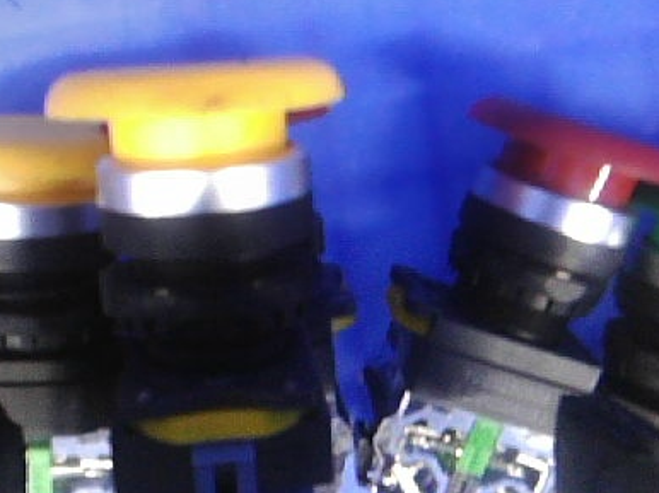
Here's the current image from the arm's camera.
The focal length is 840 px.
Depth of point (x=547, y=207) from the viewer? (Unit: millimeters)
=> 141 mm
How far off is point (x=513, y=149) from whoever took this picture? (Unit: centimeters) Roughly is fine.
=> 15 cm
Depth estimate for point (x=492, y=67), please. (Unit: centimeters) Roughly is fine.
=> 16 cm
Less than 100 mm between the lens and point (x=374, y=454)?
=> nope
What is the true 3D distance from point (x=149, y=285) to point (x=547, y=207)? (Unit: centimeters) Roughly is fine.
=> 7 cm
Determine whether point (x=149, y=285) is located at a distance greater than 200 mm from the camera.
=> nope
